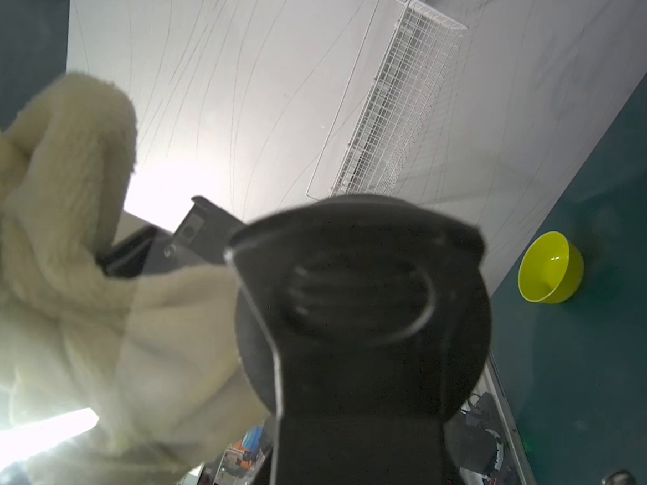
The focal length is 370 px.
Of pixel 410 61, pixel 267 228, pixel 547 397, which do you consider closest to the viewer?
pixel 267 228

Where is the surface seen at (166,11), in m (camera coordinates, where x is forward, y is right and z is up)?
(0.645, -0.261, 0.361)

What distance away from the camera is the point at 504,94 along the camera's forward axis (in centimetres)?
63.8

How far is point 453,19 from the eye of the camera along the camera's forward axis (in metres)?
0.60

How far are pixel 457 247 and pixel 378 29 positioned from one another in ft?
2.13

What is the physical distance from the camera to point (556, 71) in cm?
61.2

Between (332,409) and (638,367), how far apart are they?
52.2 cm

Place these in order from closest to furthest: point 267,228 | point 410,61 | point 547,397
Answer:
point 267,228
point 547,397
point 410,61

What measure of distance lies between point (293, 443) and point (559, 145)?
0.76 meters

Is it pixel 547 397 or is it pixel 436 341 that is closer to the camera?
pixel 436 341

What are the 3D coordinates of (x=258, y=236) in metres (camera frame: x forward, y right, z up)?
(0.065, -0.011, 0.001)

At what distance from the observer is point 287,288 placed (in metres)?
0.07

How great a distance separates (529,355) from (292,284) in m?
0.66

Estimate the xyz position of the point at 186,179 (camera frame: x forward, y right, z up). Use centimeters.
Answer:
(76.8, -27.2, 11.9)

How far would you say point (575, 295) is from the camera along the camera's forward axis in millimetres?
552

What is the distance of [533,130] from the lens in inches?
25.75

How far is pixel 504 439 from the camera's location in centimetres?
58.0

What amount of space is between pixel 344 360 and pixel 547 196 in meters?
0.77

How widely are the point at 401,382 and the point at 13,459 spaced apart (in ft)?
0.38

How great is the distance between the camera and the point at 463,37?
61.1 centimetres

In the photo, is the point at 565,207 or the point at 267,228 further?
the point at 565,207

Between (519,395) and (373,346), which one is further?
(519,395)

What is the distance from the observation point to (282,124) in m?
0.70
